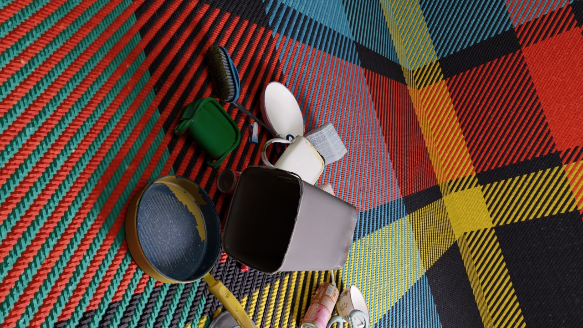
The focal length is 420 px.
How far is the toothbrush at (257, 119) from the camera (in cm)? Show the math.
Edges: (234, 102), (279, 137)
Real size parallel to the image plane ≈ 14.6 cm
Size in pixels = √((279 - 234)² + (137 - 102)²) = 57 px
Depth = focal length · real size / size in pixels = 420 · 14.6 / 57 = 107.6 cm
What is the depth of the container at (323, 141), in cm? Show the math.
Edges: (317, 127), (336, 161)
Real size parallel to the image plane ≈ 12.0 cm
Size in pixels = √((336 - 317)² + (161 - 127)²) = 39 px
Depth = focal length · real size / size in pixels = 420 · 12.0 / 39 = 129.2 cm
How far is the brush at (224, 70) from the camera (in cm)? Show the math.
Edges: (215, 45), (231, 103)
Real size parallel to the image plane ≈ 14.6 cm
Size in pixels = √((231 - 215)² + (103 - 45)²) = 60 px
Depth = focal length · real size / size in pixels = 420 · 14.6 / 60 = 102.2 cm
